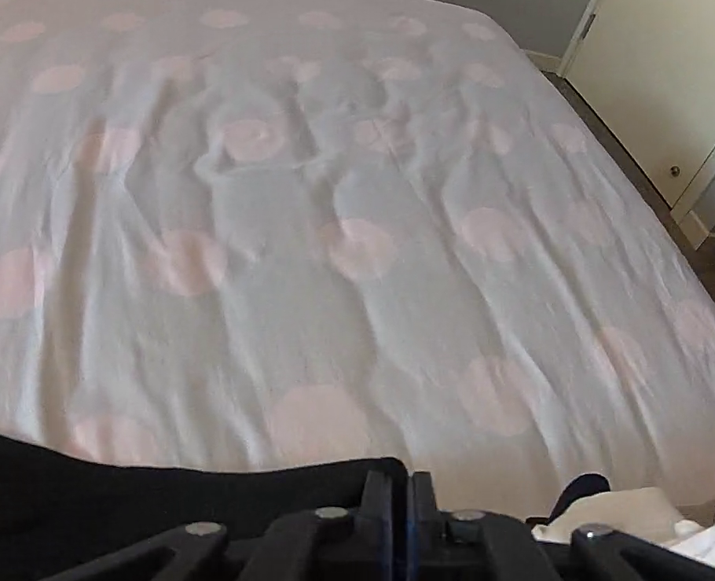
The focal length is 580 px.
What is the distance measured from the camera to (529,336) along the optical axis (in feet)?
1.644

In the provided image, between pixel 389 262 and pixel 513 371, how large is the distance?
0.144m

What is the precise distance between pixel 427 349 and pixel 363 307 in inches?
2.46

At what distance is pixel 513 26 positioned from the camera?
1841 mm

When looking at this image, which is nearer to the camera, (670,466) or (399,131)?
(670,466)

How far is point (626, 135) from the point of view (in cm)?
174.1

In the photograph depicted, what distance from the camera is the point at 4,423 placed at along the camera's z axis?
349 millimetres

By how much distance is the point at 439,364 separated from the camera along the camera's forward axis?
461 mm

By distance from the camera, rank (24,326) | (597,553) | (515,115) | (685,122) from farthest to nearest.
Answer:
(685,122) → (515,115) → (24,326) → (597,553)

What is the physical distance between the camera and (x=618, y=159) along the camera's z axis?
170.3cm

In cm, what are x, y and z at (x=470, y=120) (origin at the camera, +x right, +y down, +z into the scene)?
(14.0, -21.8, 72.2)

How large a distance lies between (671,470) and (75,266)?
527mm

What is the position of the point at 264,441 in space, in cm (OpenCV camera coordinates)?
(-6.4, 10.2, 38.9)

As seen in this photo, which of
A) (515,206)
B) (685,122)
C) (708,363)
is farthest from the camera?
(685,122)

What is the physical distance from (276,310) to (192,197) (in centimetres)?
14.8

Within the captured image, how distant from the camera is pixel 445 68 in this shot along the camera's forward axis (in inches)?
32.04

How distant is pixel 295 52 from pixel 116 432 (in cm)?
56.8

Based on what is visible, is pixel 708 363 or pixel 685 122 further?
pixel 685 122

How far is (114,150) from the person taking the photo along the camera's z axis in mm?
545

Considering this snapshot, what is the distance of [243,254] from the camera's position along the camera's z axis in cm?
49.2

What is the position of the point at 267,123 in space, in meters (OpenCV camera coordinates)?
(-0.099, -0.183, 0.622)

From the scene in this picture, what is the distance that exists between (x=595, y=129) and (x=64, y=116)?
1.689m

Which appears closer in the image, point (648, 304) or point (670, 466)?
point (670, 466)
